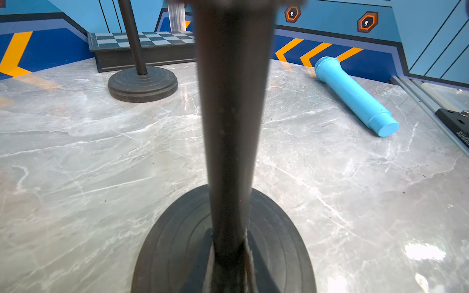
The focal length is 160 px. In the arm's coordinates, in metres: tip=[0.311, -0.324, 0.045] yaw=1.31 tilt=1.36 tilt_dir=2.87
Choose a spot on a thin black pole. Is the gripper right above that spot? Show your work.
Thin black pole: at (127, 20)
Spot straight below the gripper: (229, 236)
Offset right in the image ≈ -0.155 m
Offset up in the image ≈ 0.250 m
Image right, in the arm's axes = (cos(yaw), sin(yaw)) = (cos(1.31), sin(1.31)) = (0.258, 0.966)
Image up, in the arm's axes = (-sin(yaw), cos(yaw)) = (-0.966, 0.258)
Move = offset right · image right + offset up · image up = -0.155 · (0.258, 0.966) + 0.250 · (-0.966, 0.258) = (-0.281, -0.085) m
New position = tip + move = (0.311, -0.324) + (-0.281, -0.085) = (0.030, -0.409) m
Distance to move = √((-0.281)² + (-0.085)²) = 0.294 m
Lined up (within 0.02 m)? 0.294 ≥ 0.02, so no
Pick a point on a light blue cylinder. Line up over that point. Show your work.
Light blue cylinder: at (367, 108)
Spot straight below the gripper: (229, 236)
Offset right in the image ≈ 0.216 m
Offset up in the image ≈ 0.189 m
Image right, in the arm's axes = (cos(yaw), sin(yaw)) = (cos(1.31), sin(1.31)) = (0.258, 0.966)
Image up, in the arm's axes = (-sin(yaw), cos(yaw)) = (-0.966, 0.258)
Move = offset right · image right + offset up · image up = 0.216 · (0.258, 0.966) + 0.189 · (-0.966, 0.258) = (-0.127, 0.257) m
New position = tip + move = (0.311, -0.324) + (-0.127, 0.257) = (0.184, -0.067) m
Distance to move = √((-0.127)² + 0.257²) = 0.287 m
Lined up to begin with (within 0.02 m)? 0.287 ≥ 0.02, so no
